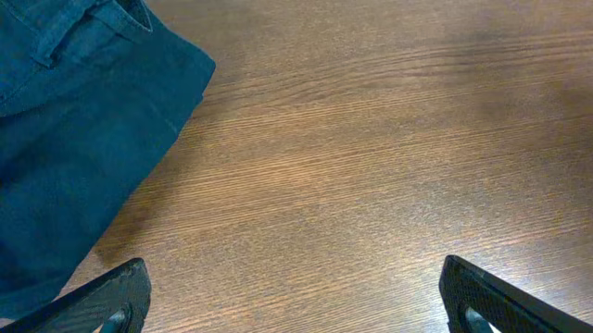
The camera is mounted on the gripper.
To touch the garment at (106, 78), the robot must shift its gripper 121 mm left, 40 mm up and 124 mm forward.
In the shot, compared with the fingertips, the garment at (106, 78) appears higher.
